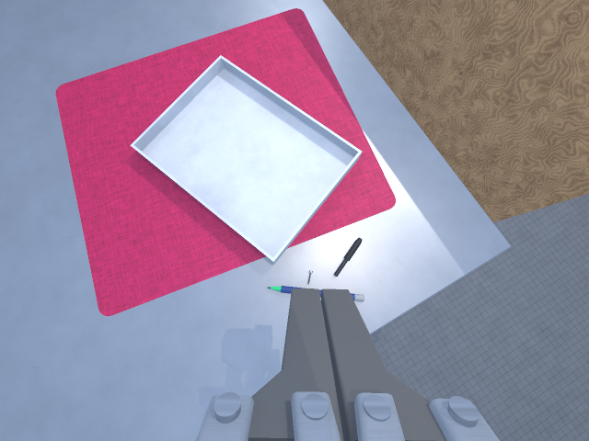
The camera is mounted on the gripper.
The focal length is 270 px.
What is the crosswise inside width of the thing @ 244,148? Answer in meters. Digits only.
0.209
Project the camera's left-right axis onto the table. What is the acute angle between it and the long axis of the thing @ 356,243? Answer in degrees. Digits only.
54
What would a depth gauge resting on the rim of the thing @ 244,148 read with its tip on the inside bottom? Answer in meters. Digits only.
0.022
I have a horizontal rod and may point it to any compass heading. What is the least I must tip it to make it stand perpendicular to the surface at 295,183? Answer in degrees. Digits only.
90
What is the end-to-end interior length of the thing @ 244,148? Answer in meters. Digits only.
0.290
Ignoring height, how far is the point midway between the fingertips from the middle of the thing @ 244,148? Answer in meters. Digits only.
0.237
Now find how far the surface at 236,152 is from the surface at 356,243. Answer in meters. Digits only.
0.244
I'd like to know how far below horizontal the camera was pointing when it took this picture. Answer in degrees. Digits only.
77
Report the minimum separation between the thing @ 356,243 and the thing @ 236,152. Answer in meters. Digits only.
0.074
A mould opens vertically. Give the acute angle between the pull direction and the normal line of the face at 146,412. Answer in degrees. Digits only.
0
